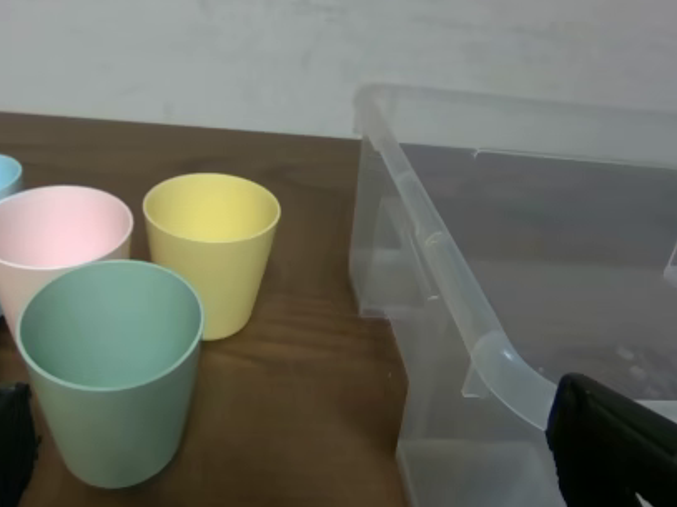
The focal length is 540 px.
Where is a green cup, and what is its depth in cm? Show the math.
Pixel: (108, 333)
Opposite edges: (87, 264), (161, 468)
Apparent size = sqrt((161 - 87)^2 + (468 - 264)^2) = 217 px
Physical size ≈ 10.0 cm
Distance = focal length * physical size / apparent size = 540 * 10.0 / 217 = 24.9 cm
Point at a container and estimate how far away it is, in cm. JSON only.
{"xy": [579, 233], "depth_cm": 42.9}
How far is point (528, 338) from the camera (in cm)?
36.2
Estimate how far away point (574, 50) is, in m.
0.58
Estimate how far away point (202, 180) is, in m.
0.34
